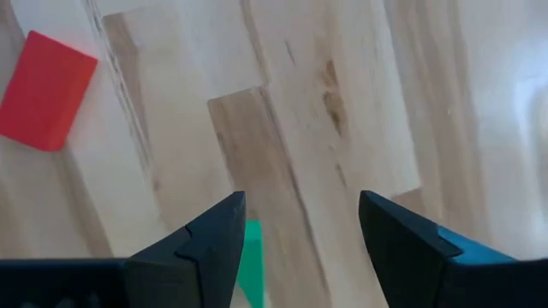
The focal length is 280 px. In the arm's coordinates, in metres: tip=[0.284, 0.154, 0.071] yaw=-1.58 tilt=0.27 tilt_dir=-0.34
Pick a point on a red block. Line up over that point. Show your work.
Red block: pixel (44, 90)
Spot straight below the gripper: (284, 169)
Offset right in the image ≈ -0.134 m
Offset up in the image ≈ 0.050 m
Image right, in the arm's axes = (cos(yaw), sin(yaw)) = (cos(-1.58), sin(-1.58)) = (-0.009, -1.000)
Image up, in the arm's axes = (-sin(yaw), cos(yaw)) = (1.000, -0.009)
Move = offset right × image right + offset up × image up = -0.134 × (-0.009, -1.000) + 0.050 × (1.000, -0.009) = (0.051, 0.134) m
New position = tip + move = (0.284, 0.154) + (0.051, 0.134) = (0.335, 0.288) m
Distance to move = √(0.051² + 0.134²) = 0.143 m
Already lined up (within 0.02 m)? 0.143 ≥ 0.02, so no
